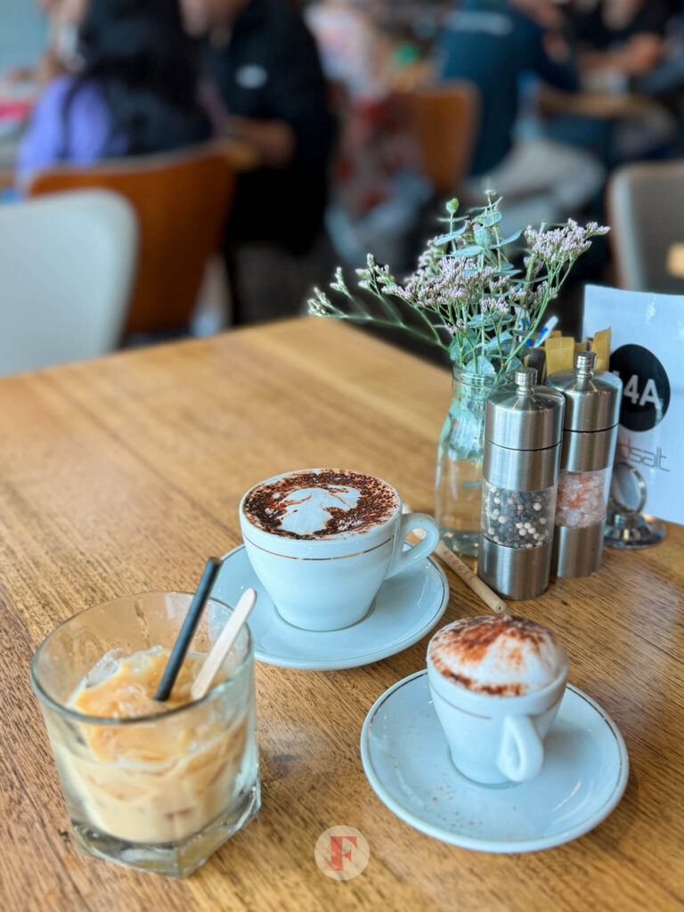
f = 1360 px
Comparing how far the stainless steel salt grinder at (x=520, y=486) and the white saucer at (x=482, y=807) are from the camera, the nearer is the white saucer.
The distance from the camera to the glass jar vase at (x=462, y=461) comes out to 81 centimetres.
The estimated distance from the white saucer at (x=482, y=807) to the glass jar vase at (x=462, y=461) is 24 centimetres.
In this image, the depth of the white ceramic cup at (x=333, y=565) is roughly 70 centimetres.
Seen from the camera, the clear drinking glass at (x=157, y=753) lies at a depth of 59 centimetres.
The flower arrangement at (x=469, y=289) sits 72 centimetres from the camera.
